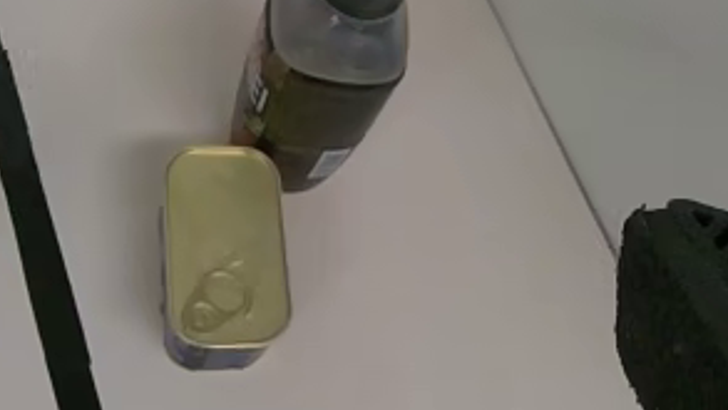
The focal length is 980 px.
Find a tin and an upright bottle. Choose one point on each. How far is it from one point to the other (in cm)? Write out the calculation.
Tin: pixel (224, 252), depth ≈ 45.4 cm
Upright bottle: pixel (324, 58), depth ≈ 42.4 cm
Offset in the image plane ≈ 9.8 cm
Depth offset = 45.4 − 42.4 = 3.0 cm
Straight-line distance = √(offset in the image plane² + depth offset²) = √(9.8² + 3.0²) = 10.2 cm
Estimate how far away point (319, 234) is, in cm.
52.5
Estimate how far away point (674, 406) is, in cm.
9.7
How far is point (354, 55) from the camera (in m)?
0.42
